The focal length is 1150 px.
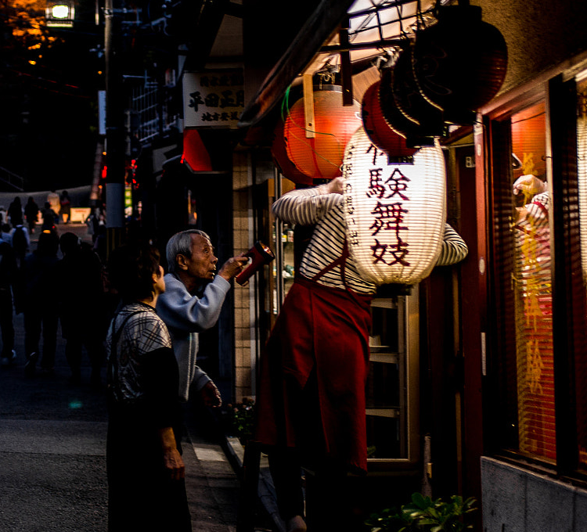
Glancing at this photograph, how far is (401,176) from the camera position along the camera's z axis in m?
7.01

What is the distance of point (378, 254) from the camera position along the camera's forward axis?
699 cm

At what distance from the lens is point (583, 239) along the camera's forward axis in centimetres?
544

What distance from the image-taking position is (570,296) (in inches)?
222

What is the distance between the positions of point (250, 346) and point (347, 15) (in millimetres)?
9993

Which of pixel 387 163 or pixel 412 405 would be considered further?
pixel 412 405

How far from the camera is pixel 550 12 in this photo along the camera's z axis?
5622 mm

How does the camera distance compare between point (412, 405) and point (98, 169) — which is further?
point (98, 169)

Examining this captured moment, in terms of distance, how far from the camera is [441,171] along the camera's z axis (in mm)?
7137

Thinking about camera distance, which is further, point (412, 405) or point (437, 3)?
point (412, 405)

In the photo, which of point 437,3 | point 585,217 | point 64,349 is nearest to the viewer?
point 585,217

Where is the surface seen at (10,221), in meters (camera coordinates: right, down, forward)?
(-15.19, -2.43, 61.68)

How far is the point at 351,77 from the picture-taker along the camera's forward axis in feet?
24.5

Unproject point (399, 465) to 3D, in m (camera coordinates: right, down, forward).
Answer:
(0.76, 1.42, 8.35)

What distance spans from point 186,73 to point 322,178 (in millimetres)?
8136

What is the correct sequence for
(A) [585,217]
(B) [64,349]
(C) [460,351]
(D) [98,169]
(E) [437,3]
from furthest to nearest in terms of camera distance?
(D) [98,169] → (B) [64,349] → (C) [460,351] → (E) [437,3] → (A) [585,217]

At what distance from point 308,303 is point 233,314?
905cm

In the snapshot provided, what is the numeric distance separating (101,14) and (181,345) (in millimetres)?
22367

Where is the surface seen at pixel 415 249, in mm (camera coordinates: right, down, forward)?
(742, -104, 7008)

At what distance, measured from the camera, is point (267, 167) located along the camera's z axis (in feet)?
47.7

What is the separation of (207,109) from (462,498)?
9.76m

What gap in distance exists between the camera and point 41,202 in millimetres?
72081

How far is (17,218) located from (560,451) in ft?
181
